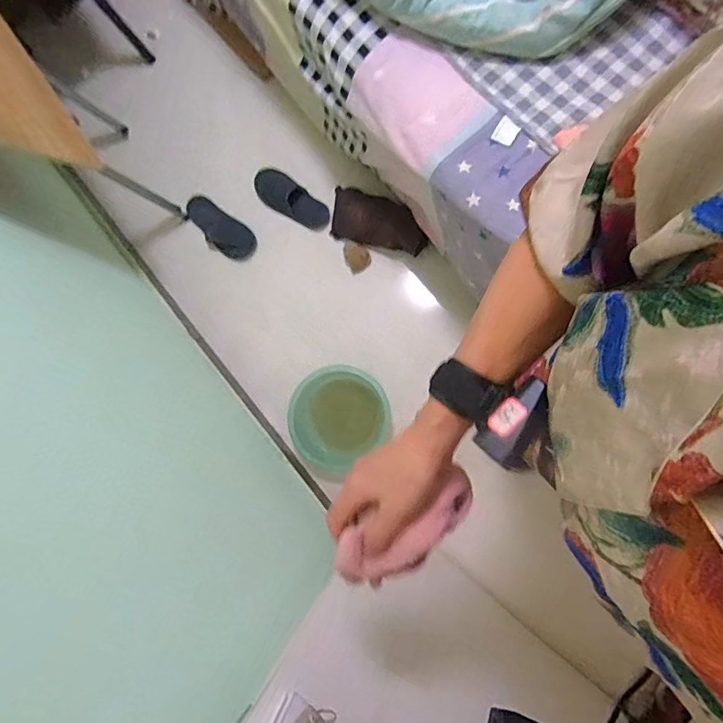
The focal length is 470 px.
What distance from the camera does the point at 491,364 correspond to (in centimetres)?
36.3

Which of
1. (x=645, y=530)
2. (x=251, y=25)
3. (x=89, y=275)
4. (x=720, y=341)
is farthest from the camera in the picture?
(x=251, y=25)

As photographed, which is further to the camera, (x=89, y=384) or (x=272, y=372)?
(x=272, y=372)

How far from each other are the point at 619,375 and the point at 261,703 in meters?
0.459

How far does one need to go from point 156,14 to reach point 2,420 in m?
1.674

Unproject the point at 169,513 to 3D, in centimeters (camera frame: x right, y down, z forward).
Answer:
(-36.1, 28.6, 90.2)

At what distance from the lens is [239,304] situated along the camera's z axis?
150.4cm

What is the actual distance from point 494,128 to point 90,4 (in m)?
1.403

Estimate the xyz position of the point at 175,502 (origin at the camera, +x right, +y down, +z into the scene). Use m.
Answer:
(-0.360, 0.276, 0.931)

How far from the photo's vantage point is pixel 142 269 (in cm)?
149.0

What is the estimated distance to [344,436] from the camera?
1324 mm

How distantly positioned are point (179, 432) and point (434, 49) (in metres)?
0.965

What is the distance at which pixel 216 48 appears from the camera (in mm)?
1887

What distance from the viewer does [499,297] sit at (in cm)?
35.5

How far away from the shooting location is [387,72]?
3.135 ft

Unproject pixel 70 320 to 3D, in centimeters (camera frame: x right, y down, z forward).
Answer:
(-61.1, -8.6, 101.8)

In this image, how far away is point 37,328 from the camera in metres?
0.933

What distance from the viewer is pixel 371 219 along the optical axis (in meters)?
1.411

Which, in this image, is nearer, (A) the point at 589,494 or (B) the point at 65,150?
(A) the point at 589,494

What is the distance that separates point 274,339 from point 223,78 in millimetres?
1217

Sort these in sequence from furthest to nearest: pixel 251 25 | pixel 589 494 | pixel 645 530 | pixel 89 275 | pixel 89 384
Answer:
pixel 251 25
pixel 89 275
pixel 89 384
pixel 589 494
pixel 645 530

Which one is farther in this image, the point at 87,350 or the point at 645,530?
the point at 87,350

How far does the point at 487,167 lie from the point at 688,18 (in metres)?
0.453
